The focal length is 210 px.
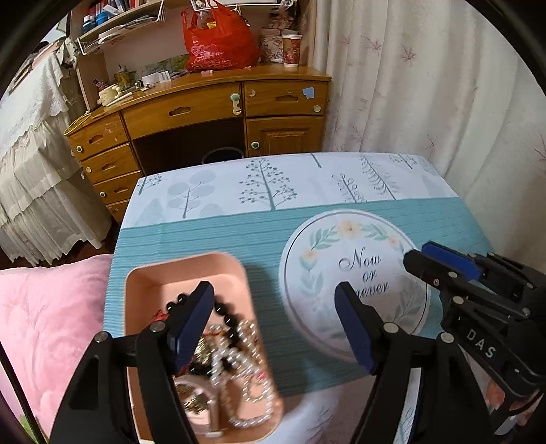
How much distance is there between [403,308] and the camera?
0.666 ft

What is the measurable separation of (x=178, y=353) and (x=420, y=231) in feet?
1.12

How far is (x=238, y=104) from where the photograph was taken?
2.247 feet

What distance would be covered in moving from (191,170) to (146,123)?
0.56 m

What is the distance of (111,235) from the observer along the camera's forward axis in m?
1.02

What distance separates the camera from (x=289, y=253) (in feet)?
0.82

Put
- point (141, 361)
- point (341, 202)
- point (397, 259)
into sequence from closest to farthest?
point (141, 361)
point (397, 259)
point (341, 202)

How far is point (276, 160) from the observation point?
14.34 inches

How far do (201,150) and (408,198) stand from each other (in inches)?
44.94

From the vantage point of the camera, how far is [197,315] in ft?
0.29

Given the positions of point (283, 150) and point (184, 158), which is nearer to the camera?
point (283, 150)

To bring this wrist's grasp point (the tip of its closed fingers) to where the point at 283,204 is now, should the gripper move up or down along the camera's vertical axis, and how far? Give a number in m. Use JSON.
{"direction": "up", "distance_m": 0.074}

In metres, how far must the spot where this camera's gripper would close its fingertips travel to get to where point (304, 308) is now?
0.10

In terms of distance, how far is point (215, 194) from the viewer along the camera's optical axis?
12.27 inches

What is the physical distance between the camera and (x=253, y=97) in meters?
0.67

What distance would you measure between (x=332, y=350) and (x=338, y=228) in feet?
0.51

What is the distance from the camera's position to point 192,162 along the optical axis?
3.906 ft

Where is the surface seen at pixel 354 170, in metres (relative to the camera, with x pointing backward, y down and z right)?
(-0.353, -0.112, 0.150)

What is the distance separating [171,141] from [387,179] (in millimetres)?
1131

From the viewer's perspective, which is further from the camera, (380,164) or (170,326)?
(380,164)

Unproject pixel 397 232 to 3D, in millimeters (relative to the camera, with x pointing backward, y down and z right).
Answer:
(-269, 2, 183)

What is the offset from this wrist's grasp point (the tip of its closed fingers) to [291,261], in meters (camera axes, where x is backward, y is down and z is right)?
(-0.114, 0.001, 0.023)

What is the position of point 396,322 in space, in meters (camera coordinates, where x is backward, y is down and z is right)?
(-0.193, 0.104, 0.142)

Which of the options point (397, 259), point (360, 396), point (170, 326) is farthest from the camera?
point (397, 259)

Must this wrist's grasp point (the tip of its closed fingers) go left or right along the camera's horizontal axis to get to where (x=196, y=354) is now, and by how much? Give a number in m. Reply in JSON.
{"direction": "left", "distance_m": 0.071}

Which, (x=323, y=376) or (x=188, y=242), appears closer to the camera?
(x=323, y=376)

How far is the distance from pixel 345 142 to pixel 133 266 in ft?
2.55
